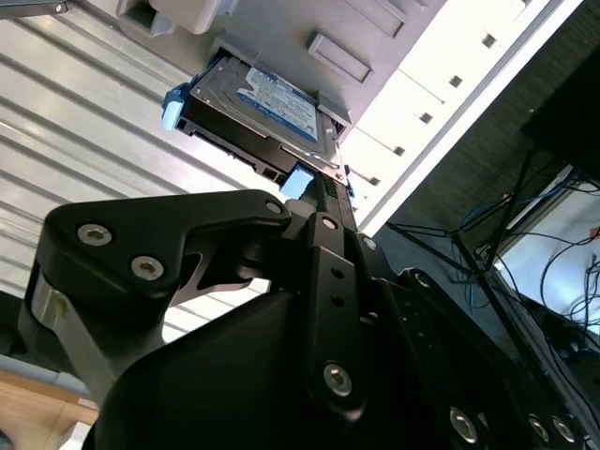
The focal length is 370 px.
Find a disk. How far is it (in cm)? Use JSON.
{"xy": [267, 104], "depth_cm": 24.1}
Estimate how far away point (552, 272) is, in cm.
134.5
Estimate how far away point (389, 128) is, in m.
0.357
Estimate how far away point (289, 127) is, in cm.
23.1
